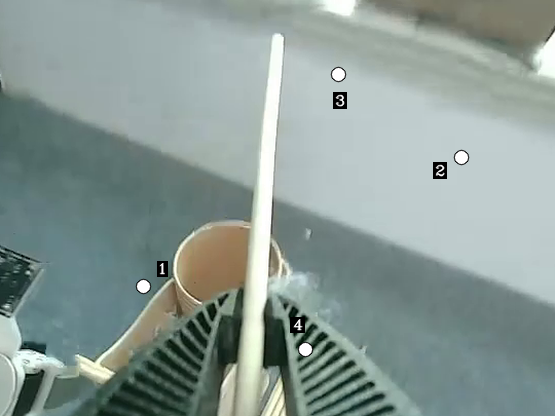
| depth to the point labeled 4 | 10 centimeters |
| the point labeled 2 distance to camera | 52 centimeters |
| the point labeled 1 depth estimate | 53 centimeters |
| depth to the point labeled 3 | 52 centimeters |
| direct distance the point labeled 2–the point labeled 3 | 17 centimeters |
